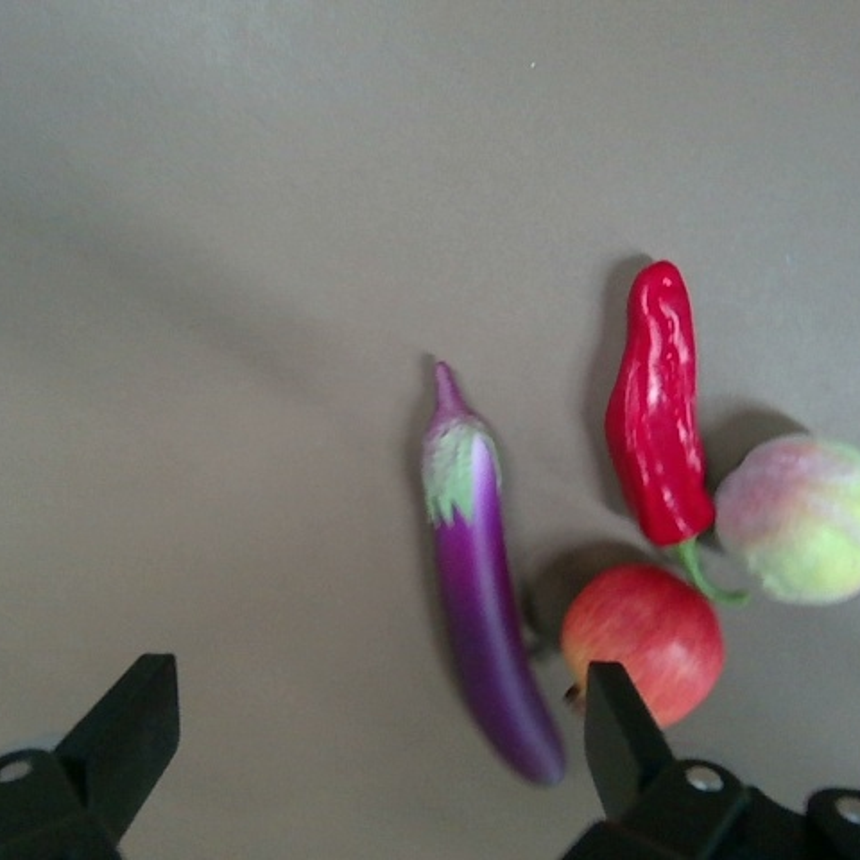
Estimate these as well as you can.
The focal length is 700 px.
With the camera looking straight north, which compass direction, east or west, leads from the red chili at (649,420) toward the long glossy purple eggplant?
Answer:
west
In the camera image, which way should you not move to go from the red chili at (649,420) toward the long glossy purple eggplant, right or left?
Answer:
right
